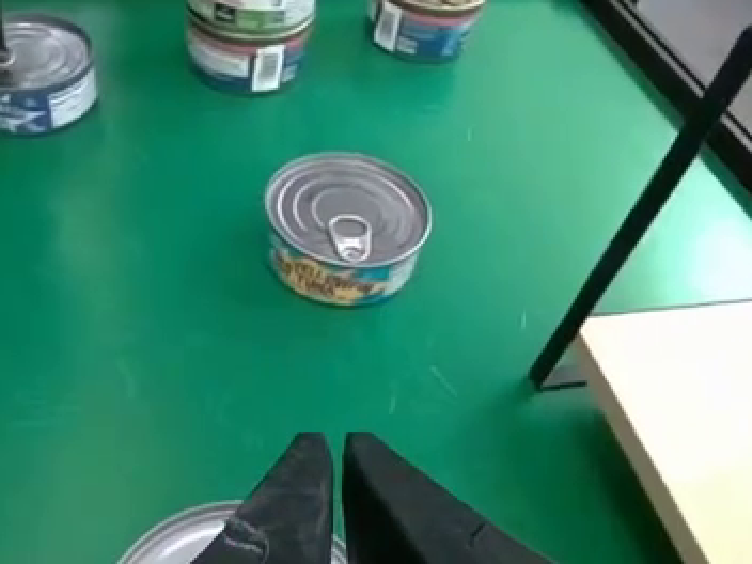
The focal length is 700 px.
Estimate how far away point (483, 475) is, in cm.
30.8
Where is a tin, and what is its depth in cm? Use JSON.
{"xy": [26, 90], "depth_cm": 40.3}
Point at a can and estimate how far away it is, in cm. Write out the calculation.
Location: (351, 216)
Edges: (272, 228), (430, 228)
Size in pixels = 430 - 272 = 158 px
Actual size ≈ 8.2 cm
Distance from the camera = focal length · actual size / size in pixels = 700 · 8.2 / 158 = 36.3 cm
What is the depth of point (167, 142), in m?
0.43
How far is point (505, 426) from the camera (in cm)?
32.5
